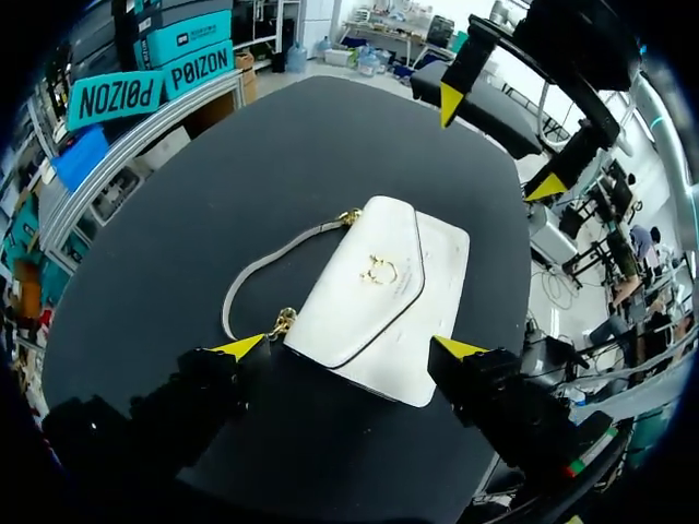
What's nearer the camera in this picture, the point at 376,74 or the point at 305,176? Going with the point at 305,176.
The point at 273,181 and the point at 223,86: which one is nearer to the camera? The point at 273,181, by the look of it.
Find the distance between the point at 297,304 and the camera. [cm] Close to 24.2cm.
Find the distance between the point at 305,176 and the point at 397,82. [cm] roughly 374.7cm
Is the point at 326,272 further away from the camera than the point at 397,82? no
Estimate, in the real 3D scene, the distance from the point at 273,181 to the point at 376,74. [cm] About 388.8cm apart.
